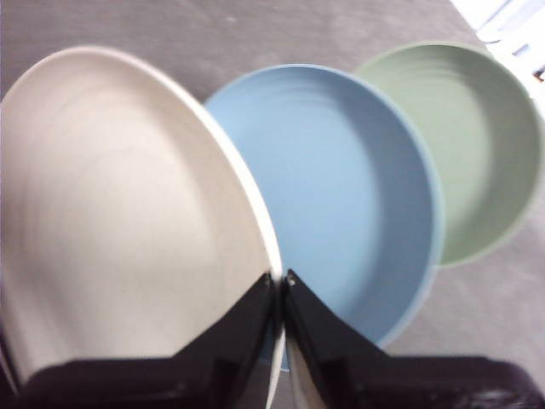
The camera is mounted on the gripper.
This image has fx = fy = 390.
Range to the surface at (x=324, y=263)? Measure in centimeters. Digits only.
26.3
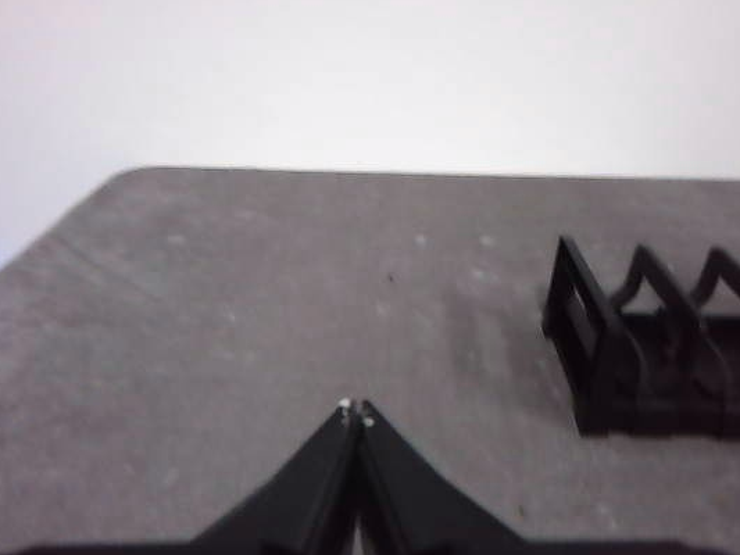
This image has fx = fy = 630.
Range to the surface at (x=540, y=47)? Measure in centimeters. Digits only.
72.3
